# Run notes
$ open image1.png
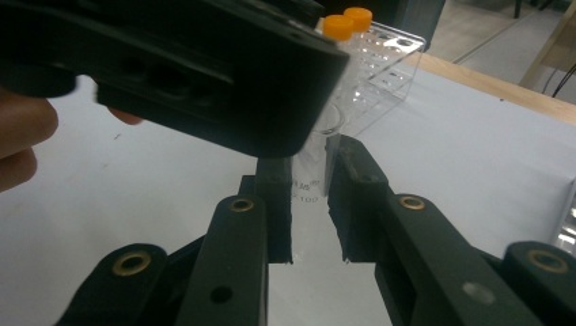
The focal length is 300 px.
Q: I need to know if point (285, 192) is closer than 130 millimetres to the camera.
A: Yes.
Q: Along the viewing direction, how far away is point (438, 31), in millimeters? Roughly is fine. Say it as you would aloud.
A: Two thousand three hundred fifty-two millimetres.
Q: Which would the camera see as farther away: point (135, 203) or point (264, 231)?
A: Point (135, 203).
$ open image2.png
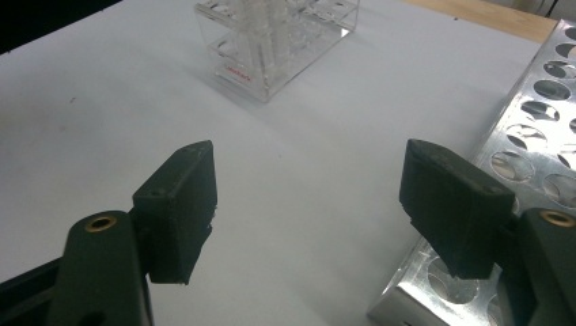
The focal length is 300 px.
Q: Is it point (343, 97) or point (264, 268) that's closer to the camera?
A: Point (264, 268).
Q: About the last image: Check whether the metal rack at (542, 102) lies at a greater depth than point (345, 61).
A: No.
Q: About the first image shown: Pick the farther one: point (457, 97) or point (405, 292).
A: Point (457, 97).
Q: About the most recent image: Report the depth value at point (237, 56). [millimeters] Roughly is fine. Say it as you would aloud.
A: Two hundred sixty-eight millimetres.
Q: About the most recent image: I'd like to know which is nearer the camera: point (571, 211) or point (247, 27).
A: Point (571, 211).
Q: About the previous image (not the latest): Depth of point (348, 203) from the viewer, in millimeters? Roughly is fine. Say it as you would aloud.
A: Seventy-nine millimetres.
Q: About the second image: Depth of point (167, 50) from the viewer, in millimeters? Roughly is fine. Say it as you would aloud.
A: Three hundred fifty millimetres.
